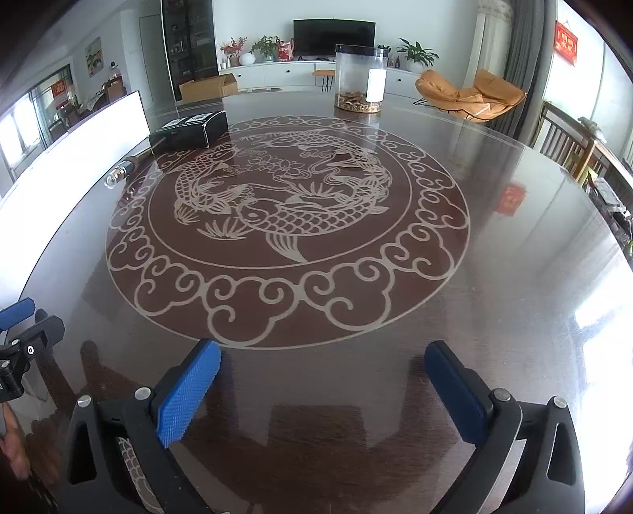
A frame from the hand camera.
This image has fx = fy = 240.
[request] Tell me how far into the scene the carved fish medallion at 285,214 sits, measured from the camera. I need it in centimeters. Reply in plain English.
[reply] The estimated depth of the carved fish medallion at 285,214 from the camera is 17.2 cm.
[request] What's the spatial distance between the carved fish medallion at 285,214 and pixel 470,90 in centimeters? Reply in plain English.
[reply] The segment joining the carved fish medallion at 285,214 and pixel 470,90 has a length of 227.5 cm.
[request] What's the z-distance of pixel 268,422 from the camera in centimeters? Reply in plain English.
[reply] In camera coordinates, pixel 268,422 has a depth of 9.3 cm.
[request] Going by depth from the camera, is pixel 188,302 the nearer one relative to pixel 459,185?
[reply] Yes
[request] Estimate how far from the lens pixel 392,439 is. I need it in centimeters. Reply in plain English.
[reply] In this image, the depth of pixel 392,439 is roughly 8.8 cm.
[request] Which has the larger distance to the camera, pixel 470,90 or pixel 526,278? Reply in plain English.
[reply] Between pixel 470,90 and pixel 526,278, the one lying at greater depth is pixel 470,90.
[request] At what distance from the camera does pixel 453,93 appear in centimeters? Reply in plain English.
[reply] The scene depth at pixel 453,93 is 136.2 cm.
